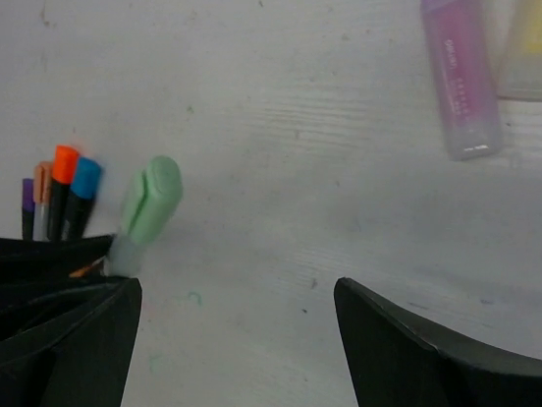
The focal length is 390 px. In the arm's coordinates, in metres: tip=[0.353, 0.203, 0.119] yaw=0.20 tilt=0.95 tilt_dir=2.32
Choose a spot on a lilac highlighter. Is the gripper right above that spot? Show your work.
Lilac highlighter: pixel (451, 4)
Spot straight below the gripper: (343, 236)
Gap right in the image ≈ 0.054 m
Gap up in the image ≈ 0.117 m
Image right, in the arm's axes = (cos(yaw), sin(yaw)) = (cos(0.20), sin(0.20)) = (0.980, 0.199)
Image up, in the arm's axes = (-sin(yaw), cos(yaw)) = (-0.199, 0.980)
Move = gap right × image right + gap up × image up = 0.054 × (0.980, 0.199) + 0.117 × (-0.199, 0.980) = (0.030, 0.125) m
New position = tip + move = (0.353, 0.203) + (0.030, 0.125) = (0.383, 0.328) m
Length of the move = √(0.030² + 0.125²) = 0.129 m
Lined up (within 0.02 m)? 0.129 ≥ 0.02, so no
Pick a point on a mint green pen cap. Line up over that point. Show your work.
Mint green pen cap: pixel (156, 191)
Spot straight below the gripper: (343, 236)
Gap right in the image ≈ -0.028 m
Gap up in the image ≈ 0.030 m
Image right, in the arm's axes = (cos(yaw), sin(yaw)) = (cos(0.20), sin(0.20)) = (0.980, 0.199)
Image up, in the arm's axes = (-sin(yaw), cos(yaw)) = (-0.199, 0.980)
Move = gap right × image right + gap up × image up = -0.028 × (0.980, 0.199) + 0.030 × (-0.199, 0.980) = (-0.033, 0.024) m
New position = tip + move = (0.353, 0.203) + (-0.033, 0.024) = (0.320, 0.227) m
Length of the move = √((-0.033)² + 0.024²) = 0.041 m
Lined up already (within 0.02 m)? 0.041 ≥ 0.02, so no
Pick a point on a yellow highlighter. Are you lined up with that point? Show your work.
Yellow highlighter: pixel (524, 64)
Spot straight below the gripper: (343, 236)
Gap right in the image ≈ 0.085 m
Gap up in the image ≈ 0.085 m
Image right, in the arm's axes = (cos(yaw), sin(yaw)) = (cos(0.20), sin(0.20)) = (0.980, 0.199)
Image up, in the arm's axes = (-sin(yaw), cos(yaw)) = (-0.199, 0.980)
Move = gap right × image right + gap up × image up = 0.085 × (0.980, 0.199) + 0.085 × (-0.199, 0.980) = (0.066, 0.100) m
New position = tip + move = (0.353, 0.203) + (0.066, 0.100) = (0.419, 0.303) m
Length of the move = √(0.066² + 0.100²) = 0.120 m
Lined up (within 0.02 m)? 0.120 ≥ 0.02, so no
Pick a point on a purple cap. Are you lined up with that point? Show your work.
Purple cap: pixel (27, 182)
Spot straight below the gripper: (343, 236)
Gap right in the image ≈ -0.361 m
Gap up in the image ≈ 0.030 m
Image right, in the arm's axes = (cos(yaw), sin(yaw)) = (cos(0.20), sin(0.20)) = (0.980, 0.199)
Image up, in the arm's axes = (-sin(yaw), cos(yaw)) = (-0.199, 0.980)
Move = gap right × image right + gap up × image up = -0.361 × (0.980, 0.199) + 0.030 × (-0.199, 0.980) = (-0.360, -0.042) m
New position = tip + move = (0.353, 0.203) + (-0.360, -0.042) = (-0.007, 0.161) m
Length of the move = √((-0.360)² + (-0.042)²) = 0.362 m
Lined up (within 0.02 m)? 0.362 ≥ 0.02, so no
